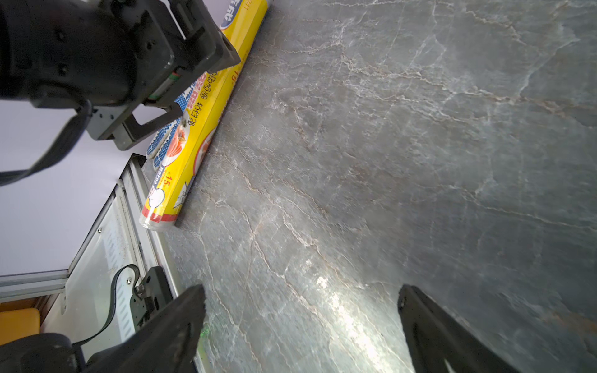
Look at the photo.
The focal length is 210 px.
What's the horizontal offset of the stray yellow plastic wrap roll near <212, 89> from the tool tip in this view? In centimeters, please. Roughly is fine. Positive means right.
-10
In the approach direction, what's the distance between the fingertips and the stray yellow plastic wrap roll near <212, 89>? In centimeters, please. Roughly is fine.
19
Say whether I should move up or down, in my camera's view, to point at the stray yellow plastic wrap roll near <212, 89>.
up
